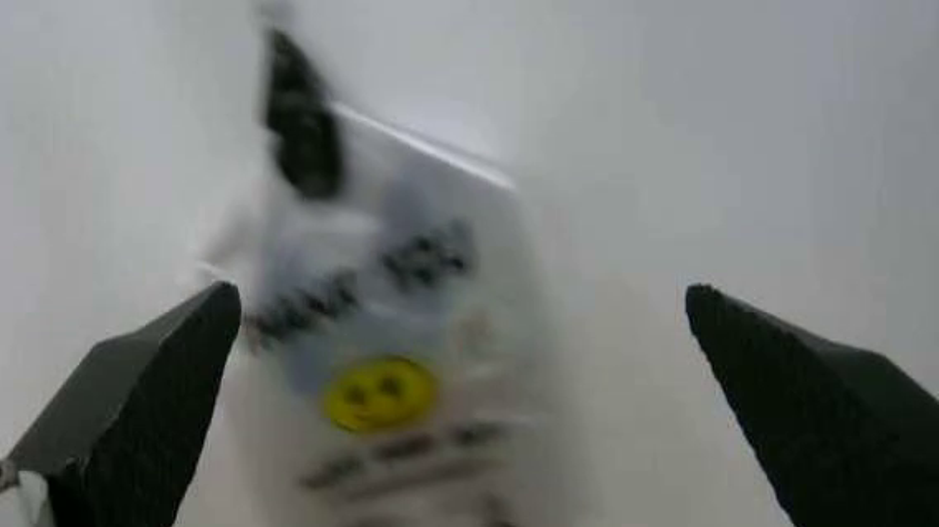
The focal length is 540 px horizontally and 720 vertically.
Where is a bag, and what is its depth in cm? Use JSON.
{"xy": [394, 369], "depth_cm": 50.3}
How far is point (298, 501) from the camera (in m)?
0.563
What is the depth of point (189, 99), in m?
0.516
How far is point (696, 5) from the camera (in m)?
0.398
